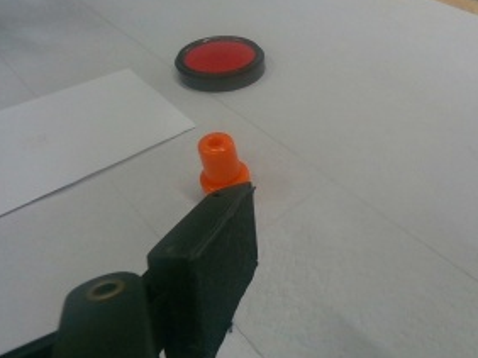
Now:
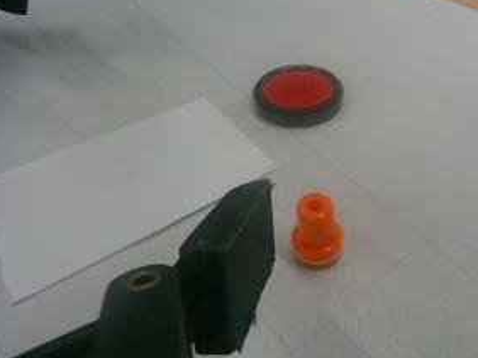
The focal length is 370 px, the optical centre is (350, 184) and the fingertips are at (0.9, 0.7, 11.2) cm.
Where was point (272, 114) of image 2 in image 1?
[193, 79]
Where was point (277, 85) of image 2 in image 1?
[198, 54]
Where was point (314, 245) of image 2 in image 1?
[221, 183]
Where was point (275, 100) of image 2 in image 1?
[196, 67]
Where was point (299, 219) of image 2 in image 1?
[202, 159]
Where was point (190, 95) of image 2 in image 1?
[113, 66]
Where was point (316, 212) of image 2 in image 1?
[215, 147]
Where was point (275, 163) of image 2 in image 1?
[194, 123]
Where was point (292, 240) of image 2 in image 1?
[200, 181]
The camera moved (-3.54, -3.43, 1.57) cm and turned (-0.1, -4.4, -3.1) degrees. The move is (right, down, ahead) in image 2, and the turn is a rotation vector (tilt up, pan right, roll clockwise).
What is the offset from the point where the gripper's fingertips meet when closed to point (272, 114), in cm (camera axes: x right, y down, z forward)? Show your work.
Match in image 1: (193, 79)
Lens distortion: small
With the camera's turn undone = (193, 79) rotated by (0.1, 4.4, 3.1) degrees = (231, 74)
Parallax in x = 231 - 272 = -41 px
Pixels from centre = 231 - 350 = -119 px
Depth = (focal length × move right - pixels from centre × move ahead) / parallax = (370 × (-3.54) - (-119) × 1.57) / (-41) = (-1309.8 - (-186.83)) / (-41) = -1122.97 / (-41) = 27.4 cm
Right of the camera = (x - centre x) × depth / focal length = (272 - 350) × 27.4 / 370 = -5.8 cm
Down from the camera = (y - centre y) × depth / focal length = (114 - 184) × 27.4 / 370 = -5.2 cm
Offset = (right, down, depth) - fingertips = (-5.8, -5.2, 27.4) - (0.9, 0.7, 11.2) = (-6.7, -5.9, 16.2) cm
Would the fingertips close on that exact spot? no
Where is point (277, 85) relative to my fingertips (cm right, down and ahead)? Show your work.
Match in image 1: (198, 54)
Lens distortion: small
With the camera's turn undone = (198, 54) rotated by (0.1, 4.4, 3.1) degrees = (237, 50)
Parallax in x = 237 - 277 = -40 px
Pixels from centre = 237 - 350 = -113 px
Depth = (focal length × move right - pixels from centre × move ahead) / parallax = (370 × (-3.54) - (-113) × 1.57) / (-40) = (-1309.8 - (-177.41)) / (-40) = -1132.39 / (-40) = 28.3 cm
Right of the camera = (x - centre x) × depth / focal length = (277 - 350) × 28.3 / 370 = -5.6 cm
Down from the camera = (y - centre y) × depth / focal length = (85 - 184) × 28.3 / 370 = -7.6 cm
Offset = (right, down, depth) - fingertips = (-5.6, -7.6, 28.3) - (0.9, 0.7, 11.2) = (-6.5, -8.3, 17.1) cm
Would the fingertips close on that exact spot? no
